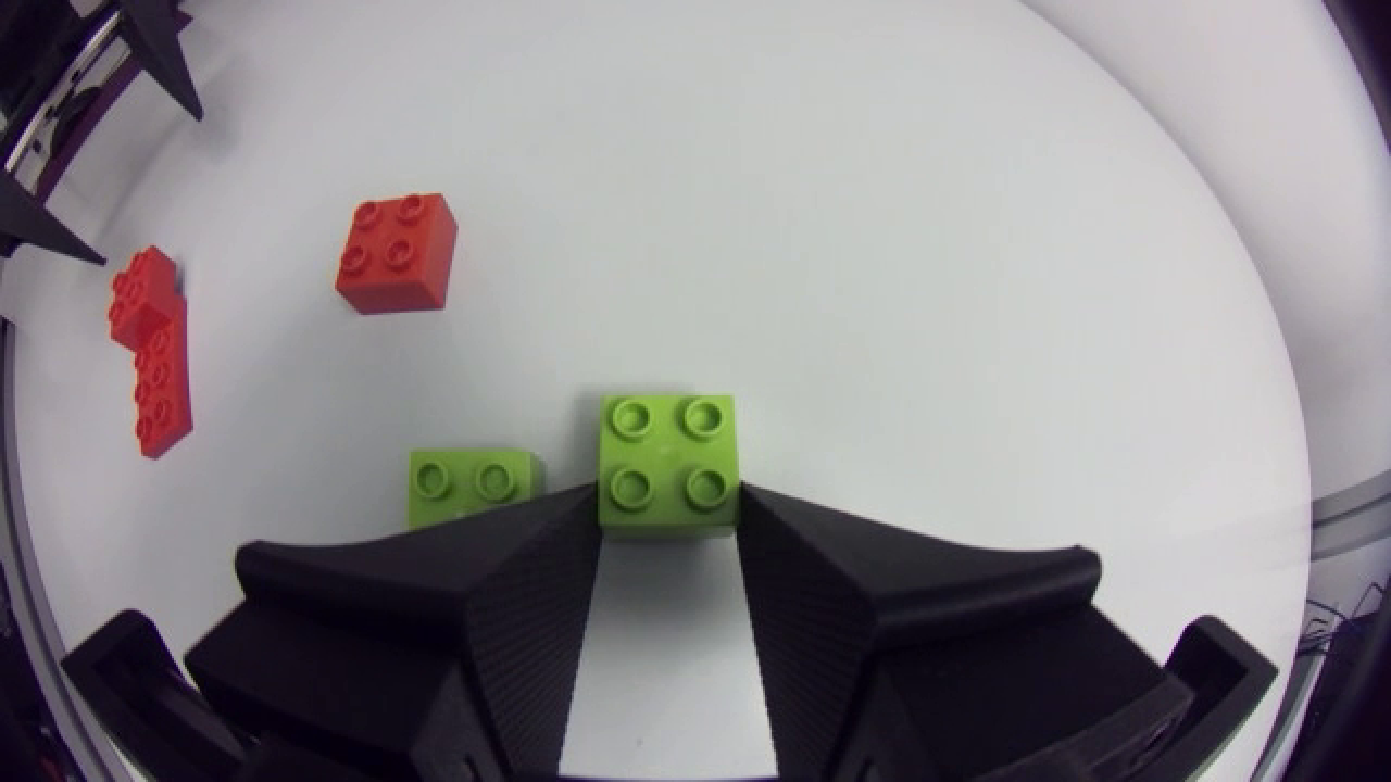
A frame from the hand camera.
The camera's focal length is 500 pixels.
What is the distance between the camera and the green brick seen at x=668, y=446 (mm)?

111 millimeters

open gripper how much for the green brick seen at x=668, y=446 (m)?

0.031 meters

